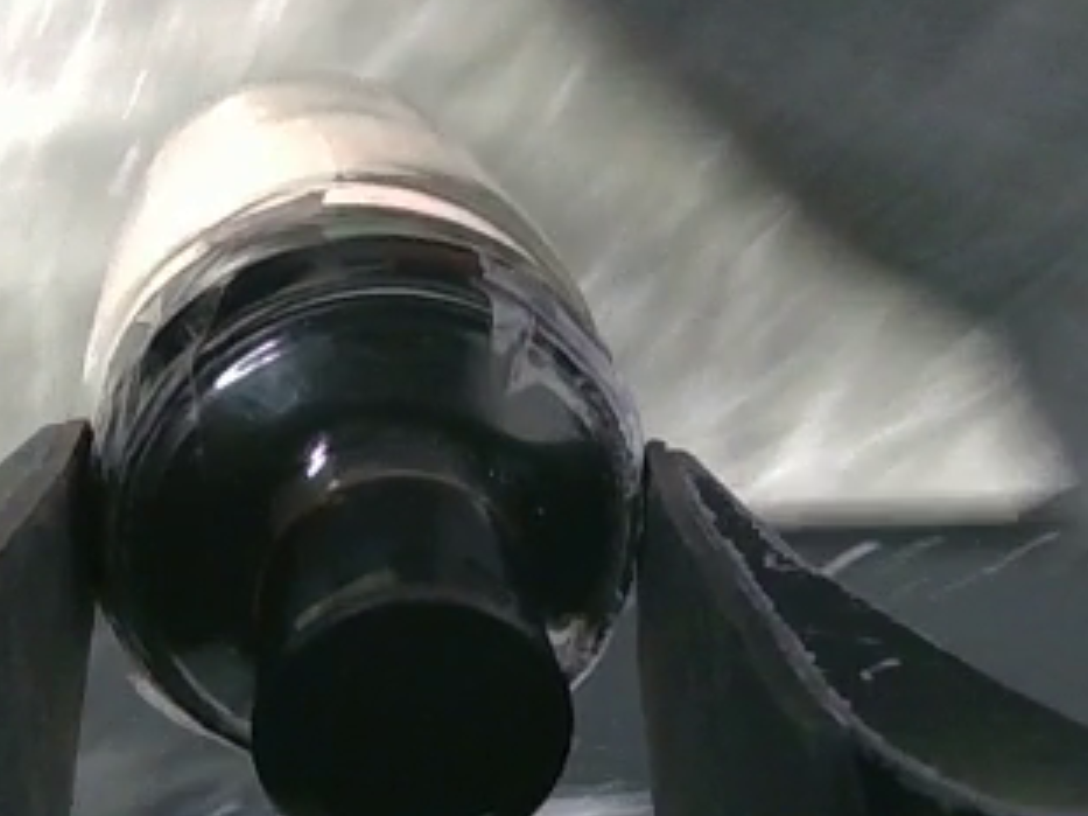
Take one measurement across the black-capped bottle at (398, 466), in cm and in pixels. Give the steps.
Actual size ≈ 5.2 cm
Edges: (95, 483), (640, 453)
Size in the image = √((640 − 95)² + (483 − 453)²) = 546 px
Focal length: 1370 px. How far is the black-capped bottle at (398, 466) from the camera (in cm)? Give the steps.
Depth = focal length × actual size ÷ size in the image = 1370 × 5.2 ÷ 546 = 13.0 cm
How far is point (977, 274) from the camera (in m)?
0.290
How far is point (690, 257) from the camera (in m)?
0.309
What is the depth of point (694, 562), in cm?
11.0
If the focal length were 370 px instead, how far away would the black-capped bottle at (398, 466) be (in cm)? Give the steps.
Depth = focal length × actual size ÷ size in the image = 370 × 5.2 ÷ 546 = 3.5 cm
